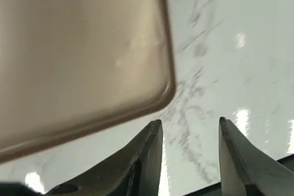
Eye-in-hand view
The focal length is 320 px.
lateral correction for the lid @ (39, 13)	left
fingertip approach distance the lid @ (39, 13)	9.8cm
